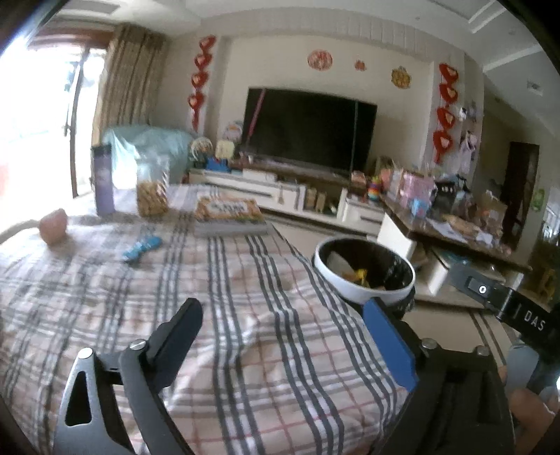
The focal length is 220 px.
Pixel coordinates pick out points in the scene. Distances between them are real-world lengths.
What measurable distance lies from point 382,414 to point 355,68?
94.17 inches

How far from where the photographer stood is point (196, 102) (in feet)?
6.241

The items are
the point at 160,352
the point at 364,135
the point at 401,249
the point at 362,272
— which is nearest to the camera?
the point at 160,352

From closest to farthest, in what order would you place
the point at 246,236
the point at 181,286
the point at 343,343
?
the point at 343,343 < the point at 181,286 < the point at 246,236

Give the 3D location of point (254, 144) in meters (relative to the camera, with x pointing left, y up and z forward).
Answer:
(0.263, 0.888, 1.884)

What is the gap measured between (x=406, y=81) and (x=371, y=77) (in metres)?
0.365

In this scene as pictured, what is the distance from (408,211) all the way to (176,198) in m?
1.197

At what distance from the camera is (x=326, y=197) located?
1904mm

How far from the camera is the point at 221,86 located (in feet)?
6.238

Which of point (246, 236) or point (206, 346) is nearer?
point (206, 346)

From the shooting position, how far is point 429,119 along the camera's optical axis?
4.974 feet

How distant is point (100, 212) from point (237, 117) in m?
1.976

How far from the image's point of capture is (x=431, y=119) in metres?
1.503

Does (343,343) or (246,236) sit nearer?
(343,343)

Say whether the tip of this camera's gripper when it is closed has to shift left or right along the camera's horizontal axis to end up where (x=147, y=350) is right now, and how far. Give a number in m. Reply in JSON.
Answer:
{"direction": "left", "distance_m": 0.050}

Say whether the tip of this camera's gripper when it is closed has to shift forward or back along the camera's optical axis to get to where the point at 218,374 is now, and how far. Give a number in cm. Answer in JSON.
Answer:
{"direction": "forward", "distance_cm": 5.7}

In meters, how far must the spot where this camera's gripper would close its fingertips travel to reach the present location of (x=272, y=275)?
0.222

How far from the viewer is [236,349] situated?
21.9cm

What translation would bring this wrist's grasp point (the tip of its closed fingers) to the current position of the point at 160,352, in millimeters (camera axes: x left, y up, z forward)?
(45, -6, -67)

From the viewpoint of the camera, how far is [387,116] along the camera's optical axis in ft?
5.525

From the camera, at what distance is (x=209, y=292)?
0.300 metres

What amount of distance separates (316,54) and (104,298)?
7.943 ft

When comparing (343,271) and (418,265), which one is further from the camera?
(418,265)

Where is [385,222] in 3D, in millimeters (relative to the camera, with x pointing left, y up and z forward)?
(-710, 128, 1415)

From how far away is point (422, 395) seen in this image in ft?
0.140

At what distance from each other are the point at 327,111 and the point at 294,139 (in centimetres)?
39.2

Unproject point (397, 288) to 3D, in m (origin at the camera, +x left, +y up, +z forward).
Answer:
(-0.232, -0.097, 0.399)
